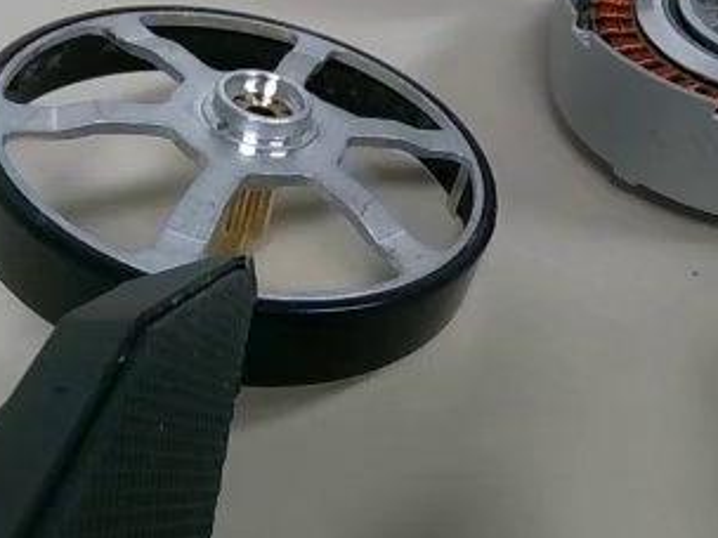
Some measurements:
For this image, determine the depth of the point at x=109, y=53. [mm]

Roughly 167 millimetres.

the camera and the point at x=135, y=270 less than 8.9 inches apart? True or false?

true

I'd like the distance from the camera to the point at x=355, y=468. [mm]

I'd say 137 millimetres.

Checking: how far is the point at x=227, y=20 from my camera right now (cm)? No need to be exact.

Somewhere near 18 centimetres.

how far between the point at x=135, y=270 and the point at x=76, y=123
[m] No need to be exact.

Estimated: 0.03 metres.

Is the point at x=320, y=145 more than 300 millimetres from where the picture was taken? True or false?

false

